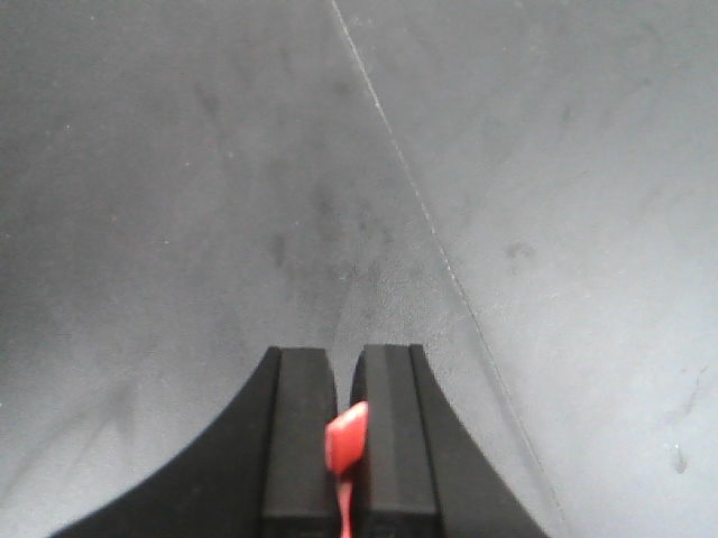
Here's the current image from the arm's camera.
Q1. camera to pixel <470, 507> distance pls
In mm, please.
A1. 68 millimetres

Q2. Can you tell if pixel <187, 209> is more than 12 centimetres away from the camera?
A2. yep

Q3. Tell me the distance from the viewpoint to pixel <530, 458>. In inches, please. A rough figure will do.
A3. 8 inches

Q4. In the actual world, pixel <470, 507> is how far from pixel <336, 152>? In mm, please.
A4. 163 millimetres

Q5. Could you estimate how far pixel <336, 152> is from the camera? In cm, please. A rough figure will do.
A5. 22 centimetres

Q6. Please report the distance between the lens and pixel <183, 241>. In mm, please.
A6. 209 millimetres

